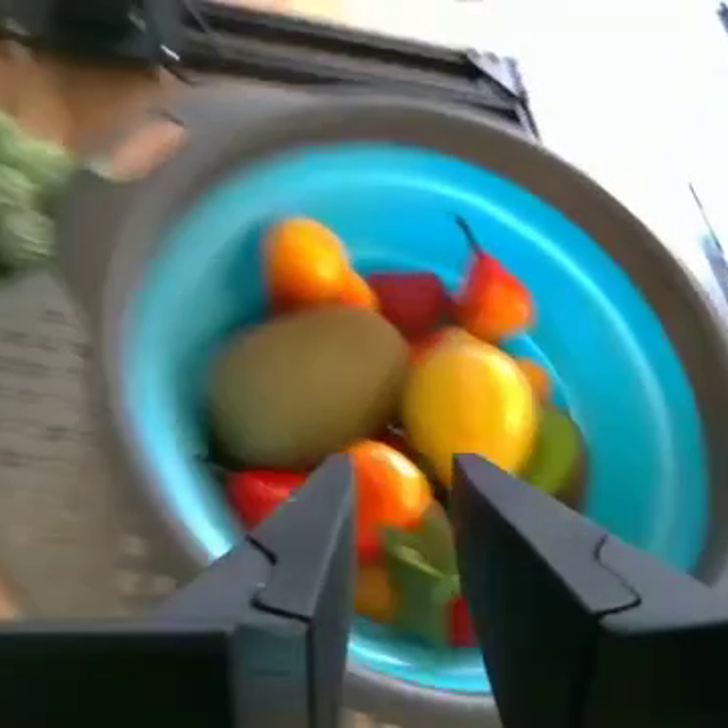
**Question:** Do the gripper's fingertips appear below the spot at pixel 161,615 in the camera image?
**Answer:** Nope.

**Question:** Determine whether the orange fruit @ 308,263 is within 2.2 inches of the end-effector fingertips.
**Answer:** Nope.

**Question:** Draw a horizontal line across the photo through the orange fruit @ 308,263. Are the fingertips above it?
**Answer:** Nope.

